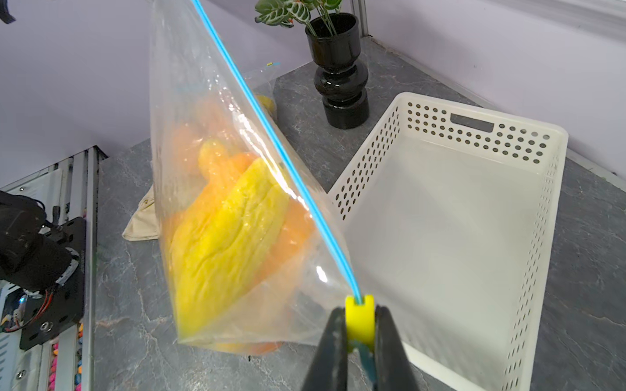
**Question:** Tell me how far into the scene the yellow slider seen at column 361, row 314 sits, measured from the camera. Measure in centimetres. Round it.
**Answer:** around 9 centimetres

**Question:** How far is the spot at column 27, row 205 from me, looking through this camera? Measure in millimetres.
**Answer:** around 457 millimetres

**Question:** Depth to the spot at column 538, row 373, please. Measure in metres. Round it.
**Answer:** around 0.29 metres

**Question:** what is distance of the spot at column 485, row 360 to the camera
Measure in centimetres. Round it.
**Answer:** around 31 centimetres

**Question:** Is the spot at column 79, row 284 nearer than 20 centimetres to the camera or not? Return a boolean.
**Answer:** false

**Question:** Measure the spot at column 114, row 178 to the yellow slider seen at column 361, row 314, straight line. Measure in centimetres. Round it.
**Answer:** around 71 centimetres

